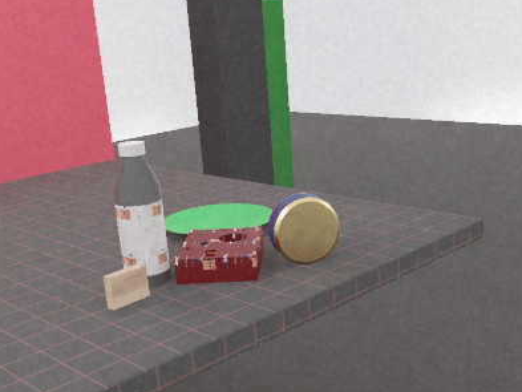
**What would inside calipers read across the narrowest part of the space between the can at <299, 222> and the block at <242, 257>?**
0.013 m

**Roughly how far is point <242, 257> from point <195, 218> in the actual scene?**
0.290 m

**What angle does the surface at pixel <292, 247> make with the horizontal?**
90 degrees

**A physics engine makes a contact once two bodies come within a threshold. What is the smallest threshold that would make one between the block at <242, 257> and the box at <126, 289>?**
0.042 m

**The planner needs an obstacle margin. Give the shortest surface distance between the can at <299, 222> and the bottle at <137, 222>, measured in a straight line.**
0.126 m

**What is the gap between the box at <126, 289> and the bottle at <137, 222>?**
0.020 m

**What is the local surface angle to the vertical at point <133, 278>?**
1 degree

